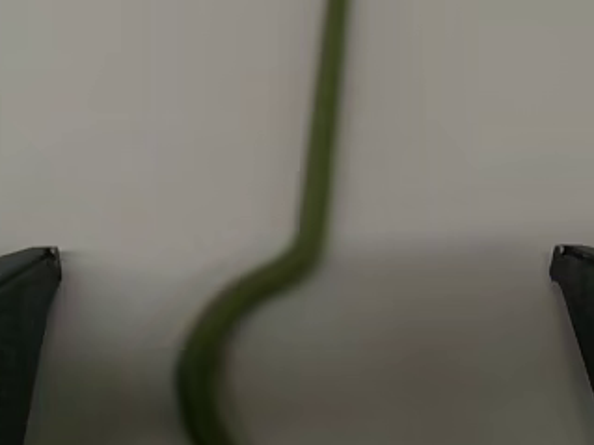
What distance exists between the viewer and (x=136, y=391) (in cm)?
9.5

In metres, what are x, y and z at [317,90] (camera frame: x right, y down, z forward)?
(0.003, -0.020, 0.113)

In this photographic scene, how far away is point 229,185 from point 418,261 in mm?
29

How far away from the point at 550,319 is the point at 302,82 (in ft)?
0.16

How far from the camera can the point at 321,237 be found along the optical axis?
0.10 metres

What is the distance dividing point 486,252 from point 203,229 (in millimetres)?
40

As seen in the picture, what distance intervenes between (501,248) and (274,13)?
5.1 centimetres

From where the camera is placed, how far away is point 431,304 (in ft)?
0.34

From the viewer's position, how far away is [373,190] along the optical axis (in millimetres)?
108

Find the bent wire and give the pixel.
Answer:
(330, 34)

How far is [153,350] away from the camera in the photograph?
97mm

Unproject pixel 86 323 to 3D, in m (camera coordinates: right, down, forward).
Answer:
(-0.029, 0.014, 0.098)

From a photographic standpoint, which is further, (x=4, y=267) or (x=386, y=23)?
(x=386, y=23)

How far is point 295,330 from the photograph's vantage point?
0.10m

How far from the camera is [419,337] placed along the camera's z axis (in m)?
0.10

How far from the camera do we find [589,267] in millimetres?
98
